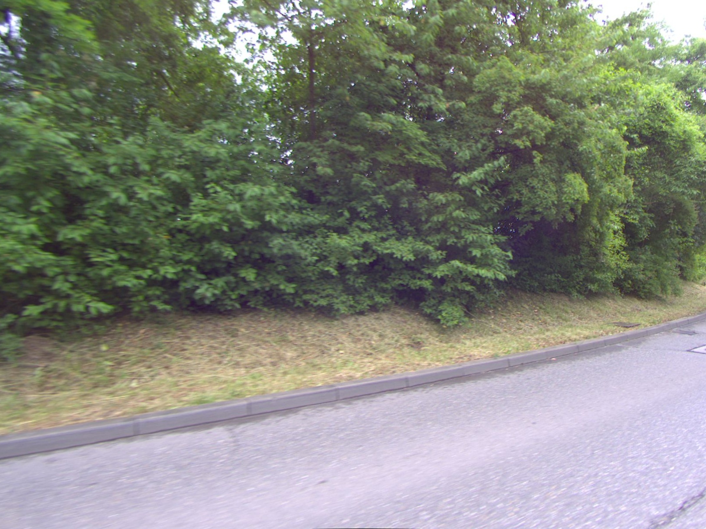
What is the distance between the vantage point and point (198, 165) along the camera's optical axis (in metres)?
6.96

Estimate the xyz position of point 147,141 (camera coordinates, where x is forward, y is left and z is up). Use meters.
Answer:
(6.58, 3.05, 1.75)

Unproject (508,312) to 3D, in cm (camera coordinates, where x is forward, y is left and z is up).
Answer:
(969, -352, -104)

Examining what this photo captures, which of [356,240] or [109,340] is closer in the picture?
[109,340]

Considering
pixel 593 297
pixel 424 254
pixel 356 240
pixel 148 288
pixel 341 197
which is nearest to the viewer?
pixel 148 288

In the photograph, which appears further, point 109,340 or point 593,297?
point 593,297

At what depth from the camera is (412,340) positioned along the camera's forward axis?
292 inches

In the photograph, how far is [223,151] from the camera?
19.7 feet

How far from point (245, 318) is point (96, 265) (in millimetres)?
2127

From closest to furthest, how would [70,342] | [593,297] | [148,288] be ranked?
[70,342] < [148,288] < [593,297]

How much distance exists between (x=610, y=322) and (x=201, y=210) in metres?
9.03

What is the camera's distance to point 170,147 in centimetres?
632

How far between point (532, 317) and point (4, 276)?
372 inches

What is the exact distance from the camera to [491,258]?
8.13 metres

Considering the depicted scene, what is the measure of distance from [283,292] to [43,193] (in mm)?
3498

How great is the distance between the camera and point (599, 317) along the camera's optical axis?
34.5 feet

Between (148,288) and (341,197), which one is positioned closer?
(148,288)

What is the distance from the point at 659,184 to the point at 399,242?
9892 millimetres

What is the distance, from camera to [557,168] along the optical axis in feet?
31.9

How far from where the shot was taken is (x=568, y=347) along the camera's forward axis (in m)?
7.50

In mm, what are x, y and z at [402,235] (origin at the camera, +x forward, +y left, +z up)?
(8437, -969, 553)

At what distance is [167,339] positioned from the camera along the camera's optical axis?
19.7 feet

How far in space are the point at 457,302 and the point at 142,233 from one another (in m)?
5.72
